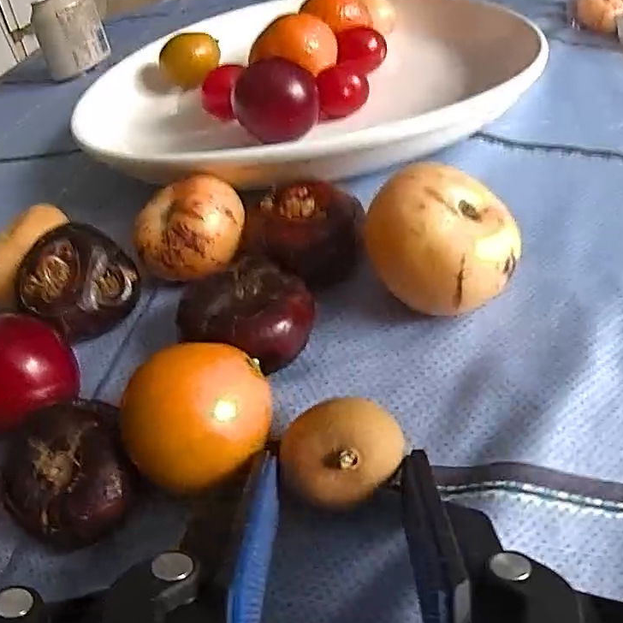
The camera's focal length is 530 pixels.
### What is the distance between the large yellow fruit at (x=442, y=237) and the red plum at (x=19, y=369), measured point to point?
0.127 m

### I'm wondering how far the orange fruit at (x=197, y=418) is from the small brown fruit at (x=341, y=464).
0.033 m

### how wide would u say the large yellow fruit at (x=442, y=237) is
0.046 m

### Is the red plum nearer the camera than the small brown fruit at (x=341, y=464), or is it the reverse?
The small brown fruit

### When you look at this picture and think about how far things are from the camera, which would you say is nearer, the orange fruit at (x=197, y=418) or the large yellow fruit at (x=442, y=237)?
The orange fruit

